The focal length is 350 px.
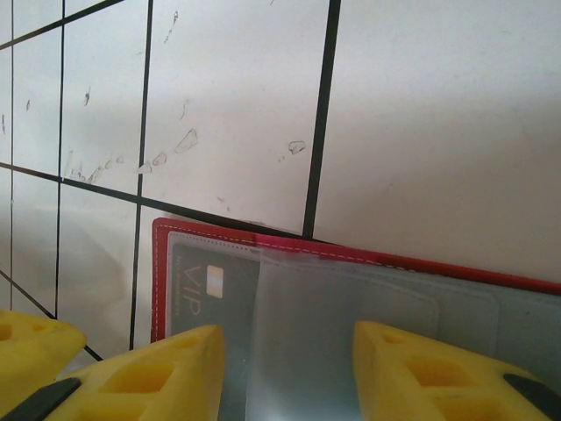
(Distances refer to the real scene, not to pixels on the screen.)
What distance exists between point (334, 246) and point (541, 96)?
2.35 inches

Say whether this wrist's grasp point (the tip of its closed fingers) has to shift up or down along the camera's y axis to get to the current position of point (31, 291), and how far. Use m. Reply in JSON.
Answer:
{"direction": "down", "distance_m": 0.027}

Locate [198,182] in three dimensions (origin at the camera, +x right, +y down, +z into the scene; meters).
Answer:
(-0.034, -0.013, 0.142)

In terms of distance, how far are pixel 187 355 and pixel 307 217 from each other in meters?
0.055

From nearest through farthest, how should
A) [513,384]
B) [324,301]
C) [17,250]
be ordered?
[513,384] < [324,301] < [17,250]

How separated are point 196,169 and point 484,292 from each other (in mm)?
110

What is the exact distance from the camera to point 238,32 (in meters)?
0.126

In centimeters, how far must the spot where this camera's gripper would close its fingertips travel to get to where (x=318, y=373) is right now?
2.0

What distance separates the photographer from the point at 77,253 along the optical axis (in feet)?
0.712

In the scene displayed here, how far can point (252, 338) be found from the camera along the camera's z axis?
119mm

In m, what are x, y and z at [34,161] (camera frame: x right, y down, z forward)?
(-0.185, -0.039, 0.258)

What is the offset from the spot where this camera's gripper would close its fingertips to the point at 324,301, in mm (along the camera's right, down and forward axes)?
(11, -9, 9)

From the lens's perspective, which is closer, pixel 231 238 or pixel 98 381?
pixel 98 381

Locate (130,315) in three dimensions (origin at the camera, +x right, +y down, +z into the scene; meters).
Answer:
(-0.079, 0.053, 0.181)

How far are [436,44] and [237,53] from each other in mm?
70

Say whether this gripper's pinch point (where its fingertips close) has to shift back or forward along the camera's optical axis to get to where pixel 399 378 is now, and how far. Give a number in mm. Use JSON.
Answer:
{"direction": "back", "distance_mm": 31}

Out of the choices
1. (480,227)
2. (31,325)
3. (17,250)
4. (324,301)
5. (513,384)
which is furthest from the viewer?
(17,250)

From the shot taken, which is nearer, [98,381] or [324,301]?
[98,381]

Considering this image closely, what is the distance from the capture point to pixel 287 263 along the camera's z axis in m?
0.109

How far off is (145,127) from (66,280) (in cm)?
13.3

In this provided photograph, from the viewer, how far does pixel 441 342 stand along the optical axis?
77 mm

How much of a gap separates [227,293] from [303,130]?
0.063 meters

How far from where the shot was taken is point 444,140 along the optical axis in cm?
8.5

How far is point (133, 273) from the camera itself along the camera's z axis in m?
0.177

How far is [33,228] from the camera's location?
0.265 meters

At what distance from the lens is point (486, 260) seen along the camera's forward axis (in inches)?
3.16

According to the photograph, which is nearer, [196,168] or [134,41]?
[196,168]
